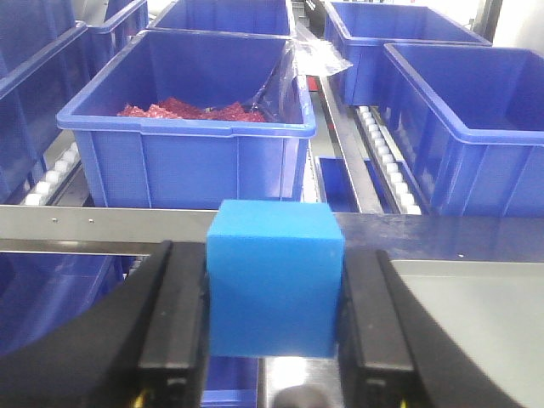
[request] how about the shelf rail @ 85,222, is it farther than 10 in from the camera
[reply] Yes
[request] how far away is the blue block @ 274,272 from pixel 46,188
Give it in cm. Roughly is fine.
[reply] Somewhere around 73 cm.
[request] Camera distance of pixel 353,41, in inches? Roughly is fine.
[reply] 38 in.
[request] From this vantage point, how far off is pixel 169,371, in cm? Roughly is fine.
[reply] Around 8 cm.
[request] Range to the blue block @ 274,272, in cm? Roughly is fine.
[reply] Its depth is about 11 cm.
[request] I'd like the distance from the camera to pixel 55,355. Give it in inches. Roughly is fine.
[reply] That's 3 in.
